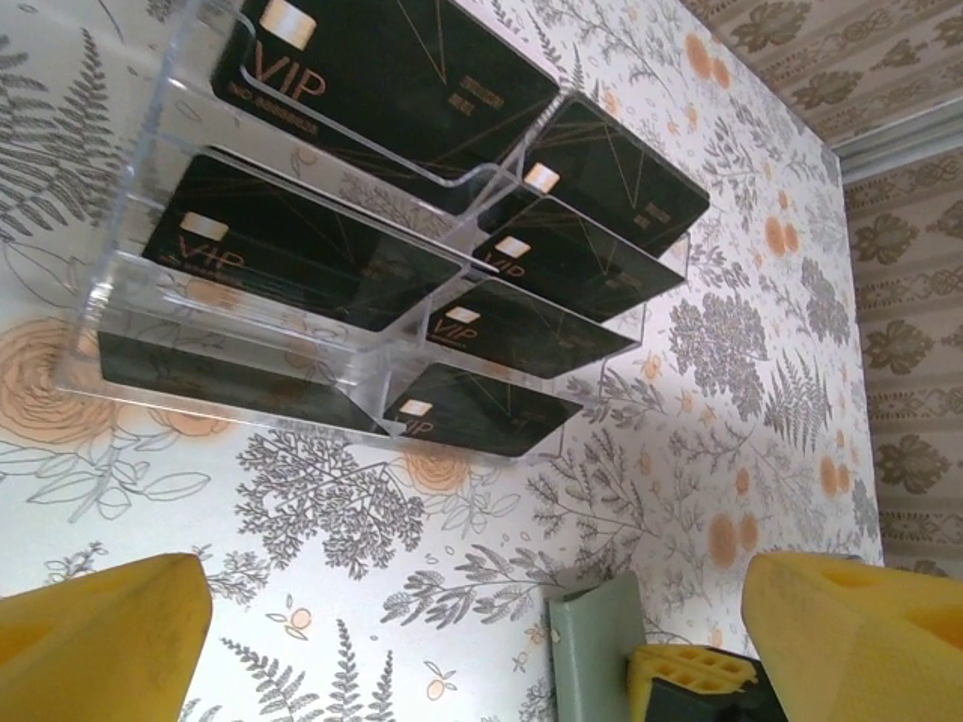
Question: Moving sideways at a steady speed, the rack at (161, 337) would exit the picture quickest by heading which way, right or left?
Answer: left

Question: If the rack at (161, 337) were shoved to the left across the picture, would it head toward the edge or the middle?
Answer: the edge

